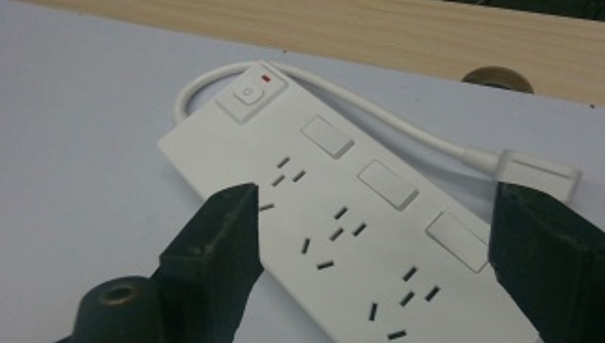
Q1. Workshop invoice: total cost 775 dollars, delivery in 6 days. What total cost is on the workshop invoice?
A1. 775 dollars

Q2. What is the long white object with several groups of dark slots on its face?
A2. It is a power strip with several sockets and switches.

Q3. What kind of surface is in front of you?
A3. It is a plain, pale grey-blue flat surface with light wood beyond its far edge.

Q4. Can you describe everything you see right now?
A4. A white power strip lies diagonally on a pale surface, with its cord looping behind it to a white plug on the right. Two dark gripper fingers reach in from the lower left and the right. Light wood with a round, dark fitting runs along the top.

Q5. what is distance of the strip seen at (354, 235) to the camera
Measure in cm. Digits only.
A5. 18.9

